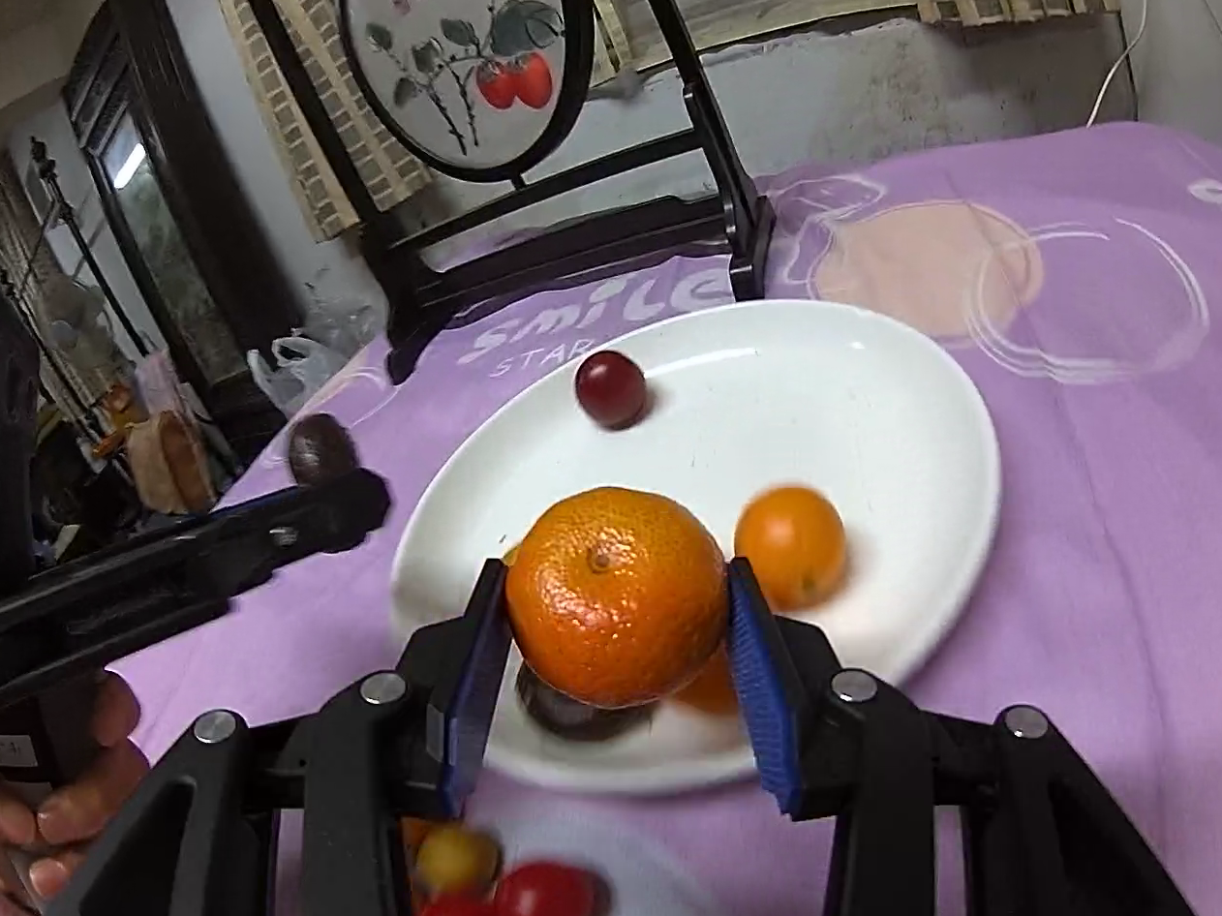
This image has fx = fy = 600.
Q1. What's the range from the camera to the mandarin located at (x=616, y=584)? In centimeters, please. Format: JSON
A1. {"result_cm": 10.3}

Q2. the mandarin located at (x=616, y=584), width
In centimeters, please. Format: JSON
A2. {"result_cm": 4.2}

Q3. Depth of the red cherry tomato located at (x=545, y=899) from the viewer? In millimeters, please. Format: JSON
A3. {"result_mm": 127}

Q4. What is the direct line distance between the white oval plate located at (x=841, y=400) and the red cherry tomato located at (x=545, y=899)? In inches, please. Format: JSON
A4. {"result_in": 9.3}

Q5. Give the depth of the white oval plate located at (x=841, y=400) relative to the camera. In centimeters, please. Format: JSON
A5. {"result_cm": 26.6}

